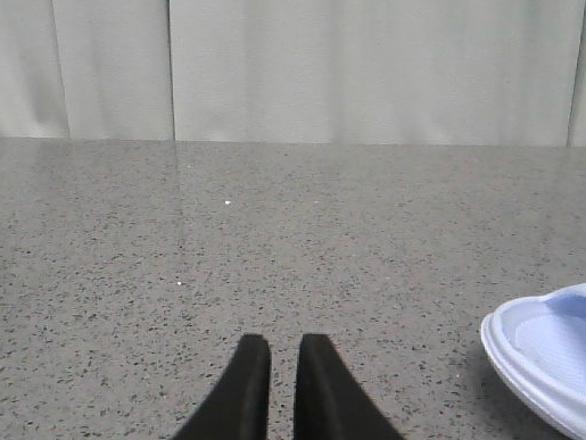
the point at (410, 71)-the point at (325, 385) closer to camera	the point at (325, 385)
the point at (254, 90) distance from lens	0.601 m
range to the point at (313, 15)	0.578 m
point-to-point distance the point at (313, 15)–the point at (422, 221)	0.271 m
